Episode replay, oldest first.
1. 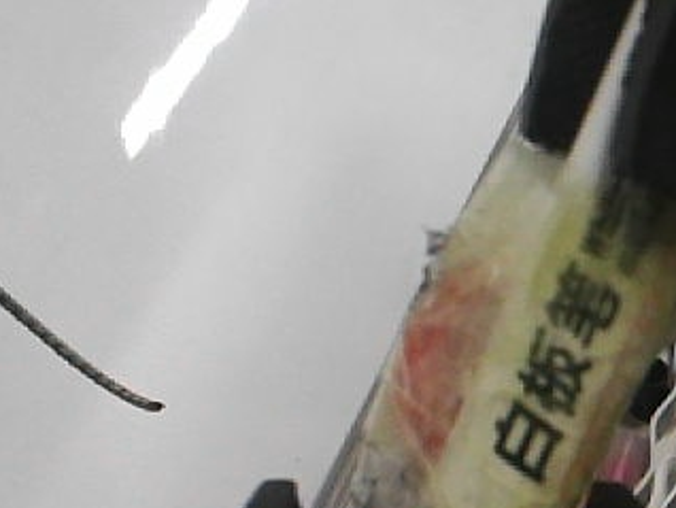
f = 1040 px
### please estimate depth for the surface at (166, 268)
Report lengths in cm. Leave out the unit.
26.6

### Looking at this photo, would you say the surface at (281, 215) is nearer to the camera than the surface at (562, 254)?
No

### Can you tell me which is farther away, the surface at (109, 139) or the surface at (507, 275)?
surface at (109, 139)

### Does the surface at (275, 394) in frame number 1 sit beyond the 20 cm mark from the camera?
Yes

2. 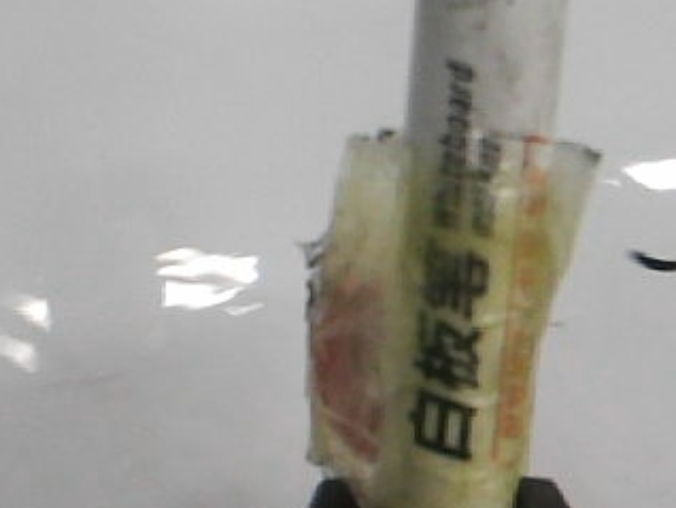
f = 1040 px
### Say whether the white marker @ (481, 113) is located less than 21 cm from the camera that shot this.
Yes

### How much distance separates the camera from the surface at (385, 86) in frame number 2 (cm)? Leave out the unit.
21.7

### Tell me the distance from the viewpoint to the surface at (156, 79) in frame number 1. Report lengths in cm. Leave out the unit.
27.6

